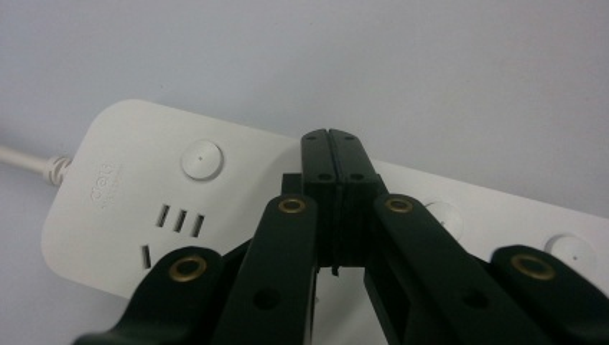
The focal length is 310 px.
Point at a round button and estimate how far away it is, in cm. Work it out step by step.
Location: (201, 157)
Edge pixels: (188, 175), (216, 147)
Span in pixels = sqrt((216 - 188)**2 + (175 - 147)**2) = 40 px
Actual span ~ 1.4 cm
Depth = focal length * actual span / span in pixels = 310 * 1.4 / 40 = 10.8 cm
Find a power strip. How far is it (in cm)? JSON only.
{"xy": [171, 183], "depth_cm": 10.9}
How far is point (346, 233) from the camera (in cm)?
8.4
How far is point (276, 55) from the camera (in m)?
0.159
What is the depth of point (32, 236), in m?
0.137
